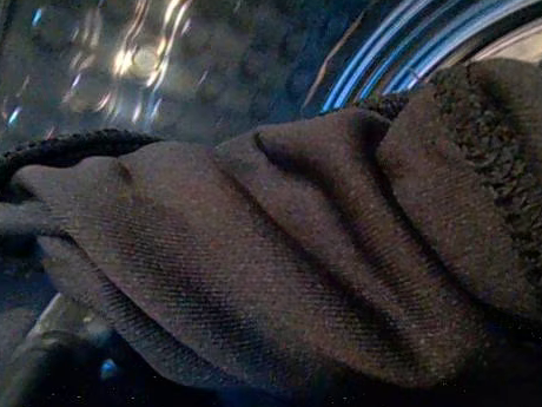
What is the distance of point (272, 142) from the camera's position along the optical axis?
7.7 centimetres

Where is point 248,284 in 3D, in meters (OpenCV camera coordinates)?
(-0.003, 0.011, 0.063)

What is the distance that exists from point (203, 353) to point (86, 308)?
0.018 m

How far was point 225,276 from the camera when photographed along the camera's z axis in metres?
0.064

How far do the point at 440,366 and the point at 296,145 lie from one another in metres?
0.038

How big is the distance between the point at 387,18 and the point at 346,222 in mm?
465

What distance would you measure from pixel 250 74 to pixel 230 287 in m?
0.401

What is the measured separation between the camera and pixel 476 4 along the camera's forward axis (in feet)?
1.401

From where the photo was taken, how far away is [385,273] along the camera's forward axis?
61mm

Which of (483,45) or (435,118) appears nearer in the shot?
(435,118)

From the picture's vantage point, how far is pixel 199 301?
63 millimetres

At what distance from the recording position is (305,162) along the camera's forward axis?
0.072 meters

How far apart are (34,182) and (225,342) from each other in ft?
0.136

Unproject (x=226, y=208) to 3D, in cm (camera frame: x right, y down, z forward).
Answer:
(-0.6, 0.1, 6.7)

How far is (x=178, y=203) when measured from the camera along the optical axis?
0.224 feet

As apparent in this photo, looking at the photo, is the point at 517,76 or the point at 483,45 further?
the point at 483,45

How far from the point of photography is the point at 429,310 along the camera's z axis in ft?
0.196

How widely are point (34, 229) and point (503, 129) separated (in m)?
0.070

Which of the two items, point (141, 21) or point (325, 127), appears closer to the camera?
point (325, 127)

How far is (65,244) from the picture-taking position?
7.3 cm

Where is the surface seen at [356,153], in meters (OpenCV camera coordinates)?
(0.012, -0.007, 0.068)
